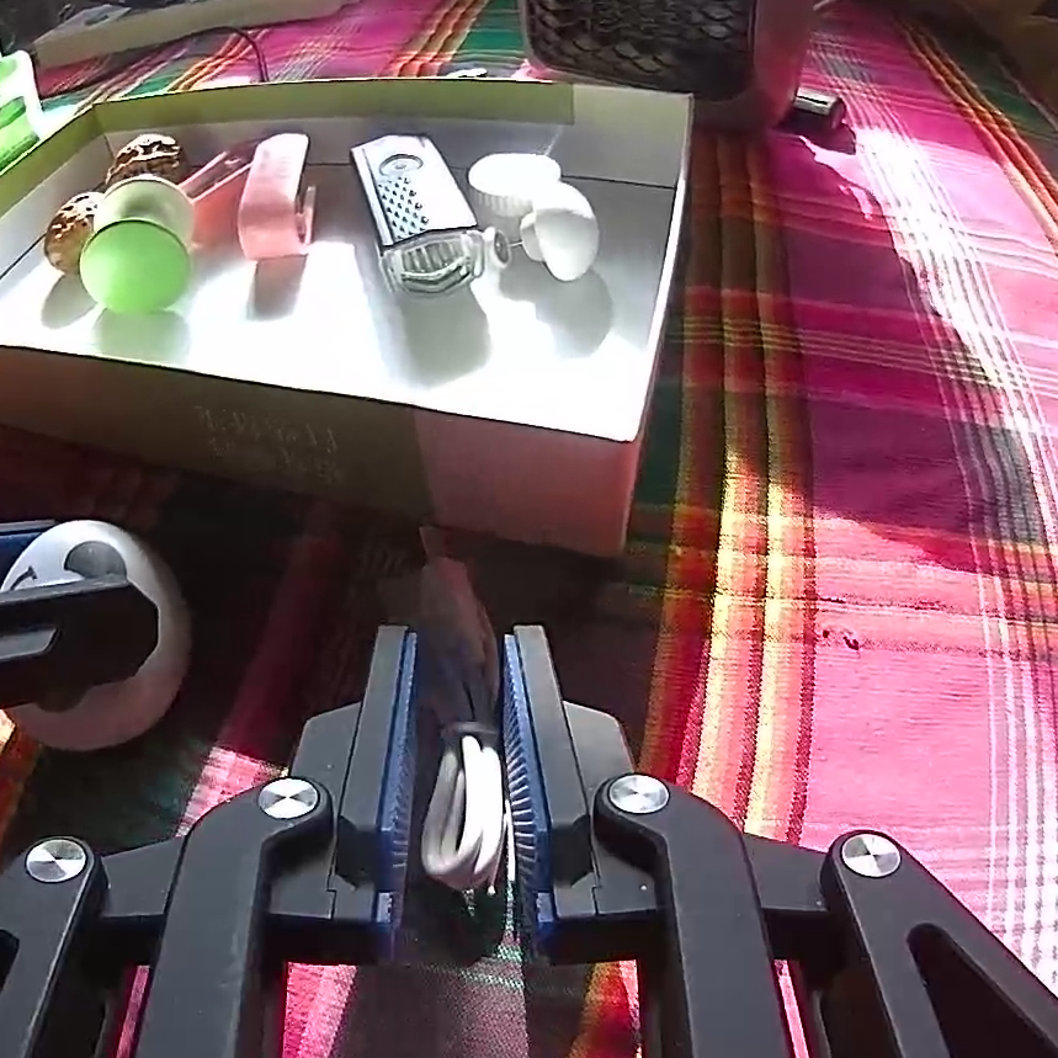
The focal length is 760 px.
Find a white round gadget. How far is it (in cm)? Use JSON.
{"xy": [111, 713], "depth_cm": 12.1}
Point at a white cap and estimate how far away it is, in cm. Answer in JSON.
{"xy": [563, 230], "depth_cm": 18.7}
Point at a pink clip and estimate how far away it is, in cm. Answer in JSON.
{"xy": [275, 219], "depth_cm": 21.0}
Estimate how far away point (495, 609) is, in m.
0.142
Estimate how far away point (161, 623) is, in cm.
12.9
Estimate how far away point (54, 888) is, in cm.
6.0
